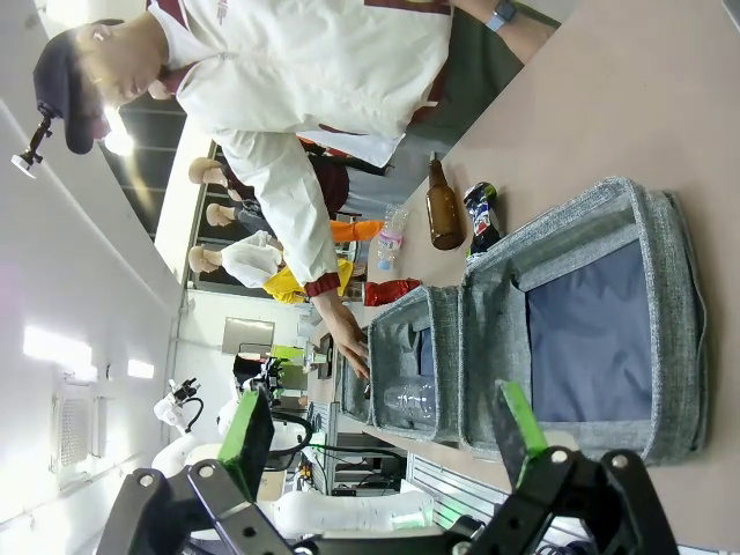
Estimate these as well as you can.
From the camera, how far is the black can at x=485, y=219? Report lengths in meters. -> That's 0.568 meters.
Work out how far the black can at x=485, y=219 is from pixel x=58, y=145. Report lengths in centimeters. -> 266.7 centimeters
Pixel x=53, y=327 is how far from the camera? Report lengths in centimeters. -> I'd estimate 219.1 centimeters.
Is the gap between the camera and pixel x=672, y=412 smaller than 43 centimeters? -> yes
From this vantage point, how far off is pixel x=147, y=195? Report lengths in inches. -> Roughly 208.0 inches.
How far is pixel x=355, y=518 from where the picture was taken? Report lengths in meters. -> About 0.944 meters from the camera.
